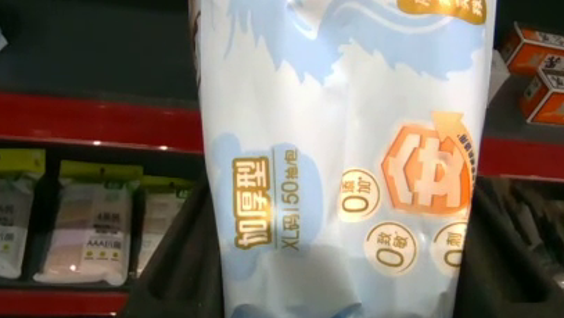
Checking the point at column 68, row 195 against the point at column 502, row 103, the one with less depth is the point at column 502, row 103.
The straight-line distance between the point at column 68, row 195 and the point at column 173, row 78 is 45.9 cm.
From where the picture was taken, the point at column 9, row 222 is about 71.0 cm away.
Of the two, the point at column 512, row 197 and the point at column 173, row 78, the one nearest the camera is the point at column 173, row 78.
